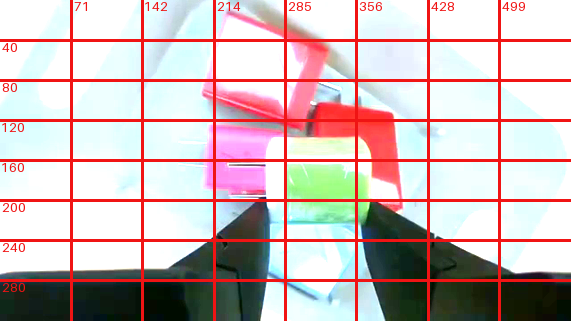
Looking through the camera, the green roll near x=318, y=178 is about 95 millimeters away.
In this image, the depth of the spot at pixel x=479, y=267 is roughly 59 millimeters.
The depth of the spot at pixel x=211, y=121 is 175 millimeters.
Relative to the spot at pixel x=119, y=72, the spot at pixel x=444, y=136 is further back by 31 millimeters.
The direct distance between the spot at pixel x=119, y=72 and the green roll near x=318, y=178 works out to 114 millimeters.
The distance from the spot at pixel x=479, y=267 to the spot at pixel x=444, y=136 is 130 millimeters.
